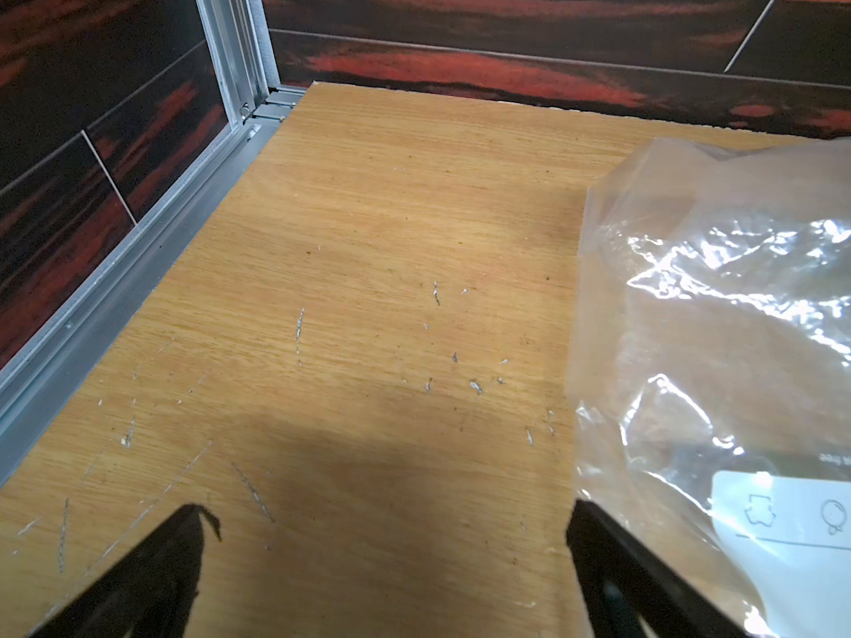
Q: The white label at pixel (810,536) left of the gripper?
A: No.
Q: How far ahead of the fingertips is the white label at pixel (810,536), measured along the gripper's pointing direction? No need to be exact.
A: Around 1 in to go.
